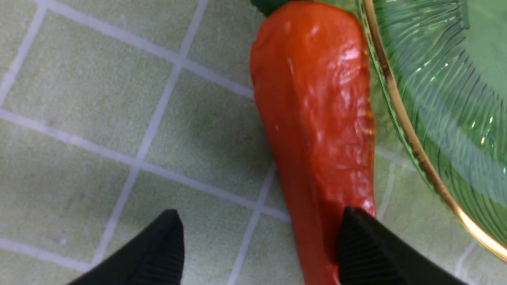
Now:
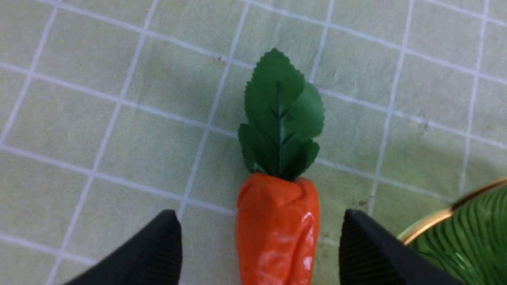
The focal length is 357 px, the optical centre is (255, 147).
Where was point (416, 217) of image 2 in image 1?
out of view
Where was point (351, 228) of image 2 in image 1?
on the gripper
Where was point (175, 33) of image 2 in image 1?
out of view
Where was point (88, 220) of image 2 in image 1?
out of view
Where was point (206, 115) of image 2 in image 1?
out of view
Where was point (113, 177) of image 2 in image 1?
out of view
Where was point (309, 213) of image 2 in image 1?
moved
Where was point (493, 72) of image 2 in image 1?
out of view
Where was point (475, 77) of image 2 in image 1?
out of view
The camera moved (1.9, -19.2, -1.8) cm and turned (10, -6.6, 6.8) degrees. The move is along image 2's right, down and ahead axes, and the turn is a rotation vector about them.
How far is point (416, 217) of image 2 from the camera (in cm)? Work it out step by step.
Same point in image 1: out of view, so can't triangulate
Depth by eye ≈ 19.2 cm
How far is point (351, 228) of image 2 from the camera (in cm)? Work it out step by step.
Same point in image 1: it moves with the camera, so can't triangulate
Depth by eye ≈ 10.6 cm
